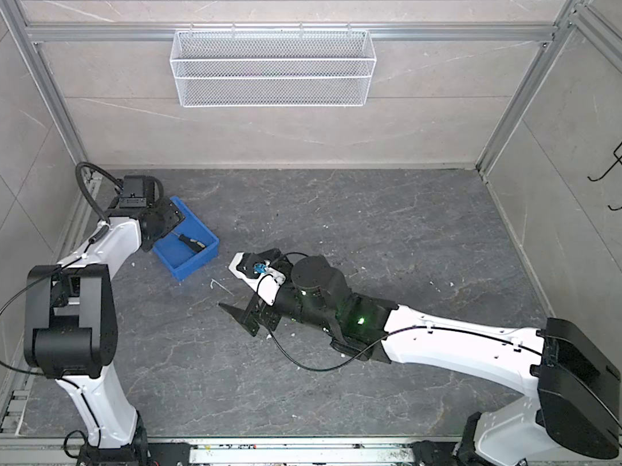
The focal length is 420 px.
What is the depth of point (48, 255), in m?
1.091
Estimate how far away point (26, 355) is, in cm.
49.5
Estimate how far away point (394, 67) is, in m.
1.020
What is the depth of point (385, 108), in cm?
111.3
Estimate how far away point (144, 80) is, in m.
1.050
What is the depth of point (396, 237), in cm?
107.8
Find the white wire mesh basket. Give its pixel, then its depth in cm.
(202, 75), 102.6 cm
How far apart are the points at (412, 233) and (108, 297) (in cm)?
80.7
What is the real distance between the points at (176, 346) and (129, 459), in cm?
26.3
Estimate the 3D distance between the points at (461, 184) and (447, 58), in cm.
37.6
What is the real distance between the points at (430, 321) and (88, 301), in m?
0.428
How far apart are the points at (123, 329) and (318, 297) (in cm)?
54.2
